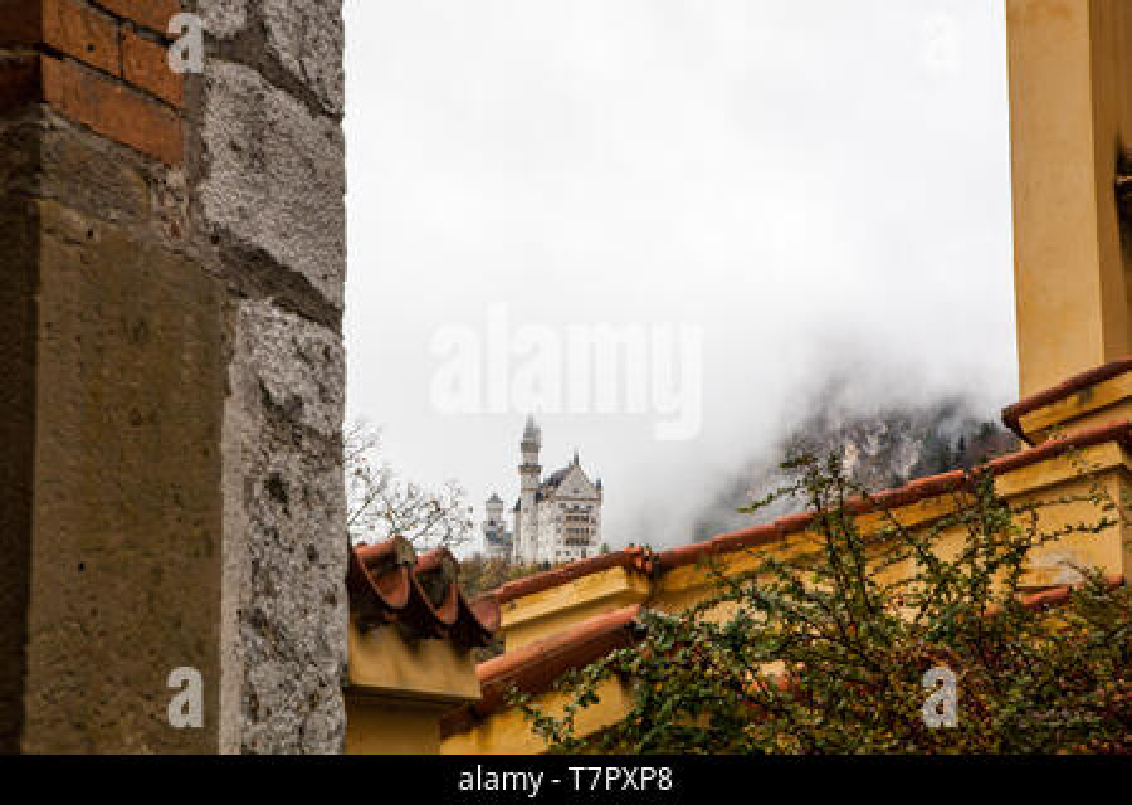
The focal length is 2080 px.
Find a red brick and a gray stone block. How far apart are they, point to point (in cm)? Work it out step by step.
Red brick: at (114, 109), depth ≈ 287.9 cm
Gray stone block: at (285, 534), depth ≈ 301.3 cm
Gap across the image ≈ 63.5 cm
Depth gap = 301.3 - 287.9 = 13.4 cm
Total distance = sqrt(gap across the image^2 + depth gap^2) = sqrt(63.5^2 + 13.4^2) = 64.9 cm
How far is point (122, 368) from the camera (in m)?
2.806
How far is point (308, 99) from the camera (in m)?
3.164
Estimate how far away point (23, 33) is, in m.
2.802
